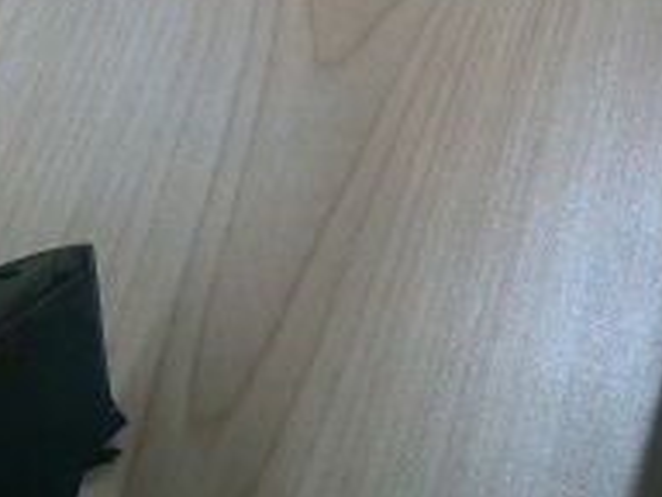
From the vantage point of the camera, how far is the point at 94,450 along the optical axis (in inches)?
3.62

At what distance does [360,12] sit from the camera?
126mm

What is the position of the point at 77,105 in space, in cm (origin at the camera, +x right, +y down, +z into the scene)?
(-3.9, -2.2, 12.0)

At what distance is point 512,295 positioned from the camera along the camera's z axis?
10.8cm

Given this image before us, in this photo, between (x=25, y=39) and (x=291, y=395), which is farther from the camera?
(x=25, y=39)

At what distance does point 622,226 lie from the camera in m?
0.112

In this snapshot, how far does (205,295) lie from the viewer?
0.357ft

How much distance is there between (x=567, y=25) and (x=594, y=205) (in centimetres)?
3.3

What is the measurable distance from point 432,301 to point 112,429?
4.7 centimetres

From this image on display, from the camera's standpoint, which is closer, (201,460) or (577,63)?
(201,460)

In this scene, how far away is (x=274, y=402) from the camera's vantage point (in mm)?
103

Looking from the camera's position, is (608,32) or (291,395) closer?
(291,395)

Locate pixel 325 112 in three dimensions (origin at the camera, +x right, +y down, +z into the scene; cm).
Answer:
(-0.1, -2.2, 11.9)

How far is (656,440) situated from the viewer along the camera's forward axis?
10.0 centimetres

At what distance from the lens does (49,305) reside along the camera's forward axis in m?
0.078

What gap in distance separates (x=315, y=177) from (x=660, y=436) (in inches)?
2.45

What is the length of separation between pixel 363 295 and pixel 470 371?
0.061 ft

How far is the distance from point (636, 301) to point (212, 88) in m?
0.073

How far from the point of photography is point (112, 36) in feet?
0.409

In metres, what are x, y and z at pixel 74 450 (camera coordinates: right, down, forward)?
(-0.027, 0.022, 0.082)
